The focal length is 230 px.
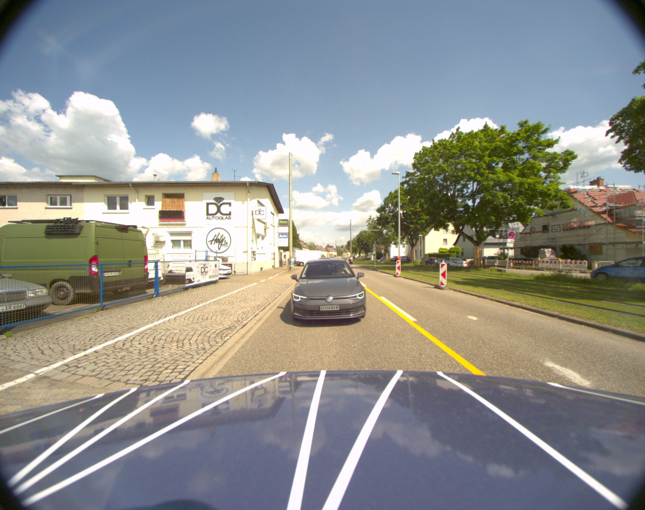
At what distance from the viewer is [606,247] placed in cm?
2345

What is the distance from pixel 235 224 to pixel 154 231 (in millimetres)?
6457

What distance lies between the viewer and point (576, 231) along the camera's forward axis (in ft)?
83.4

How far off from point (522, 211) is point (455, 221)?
18.9 ft

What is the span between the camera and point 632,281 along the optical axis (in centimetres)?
1130

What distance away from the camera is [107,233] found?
7.18m

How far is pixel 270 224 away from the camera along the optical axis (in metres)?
22.1

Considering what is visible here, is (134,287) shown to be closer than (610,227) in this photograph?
Yes

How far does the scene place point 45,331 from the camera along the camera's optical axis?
497cm

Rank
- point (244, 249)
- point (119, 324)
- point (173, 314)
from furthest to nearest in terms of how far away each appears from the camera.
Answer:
point (244, 249) → point (173, 314) → point (119, 324)

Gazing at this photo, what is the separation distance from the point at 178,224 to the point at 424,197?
76.7ft

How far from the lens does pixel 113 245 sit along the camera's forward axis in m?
7.34

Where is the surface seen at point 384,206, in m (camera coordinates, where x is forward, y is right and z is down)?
(39.80, 10.59, -8.95)

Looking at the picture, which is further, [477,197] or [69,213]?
[477,197]

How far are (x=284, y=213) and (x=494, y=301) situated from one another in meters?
25.2

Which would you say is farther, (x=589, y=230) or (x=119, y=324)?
(x=589, y=230)

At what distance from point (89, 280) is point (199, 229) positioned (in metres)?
13.1

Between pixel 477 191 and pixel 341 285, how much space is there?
76.0 ft

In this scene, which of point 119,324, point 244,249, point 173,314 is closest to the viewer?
point 119,324

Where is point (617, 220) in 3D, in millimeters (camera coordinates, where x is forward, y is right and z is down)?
(23477, 30428, -3886)

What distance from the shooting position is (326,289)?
17.2ft

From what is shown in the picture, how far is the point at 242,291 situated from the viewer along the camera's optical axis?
10.4m

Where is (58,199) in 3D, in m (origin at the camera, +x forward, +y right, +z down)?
(19.91, -23.35, -5.10)
